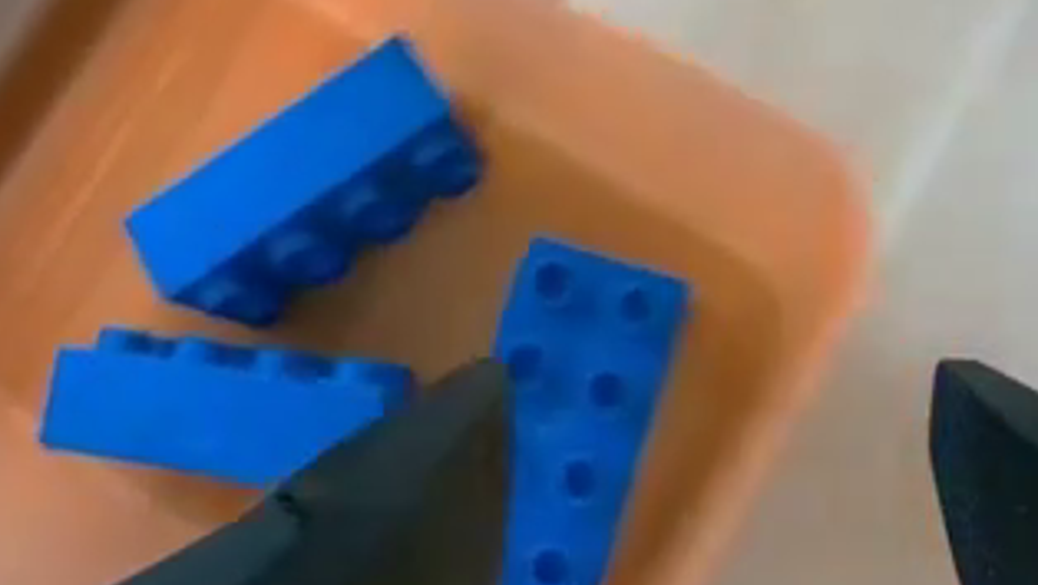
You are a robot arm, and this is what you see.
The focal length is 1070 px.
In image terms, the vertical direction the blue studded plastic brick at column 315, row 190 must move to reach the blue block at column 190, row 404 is down.
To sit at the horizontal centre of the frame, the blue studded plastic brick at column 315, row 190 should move right.
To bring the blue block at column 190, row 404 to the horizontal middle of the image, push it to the right.
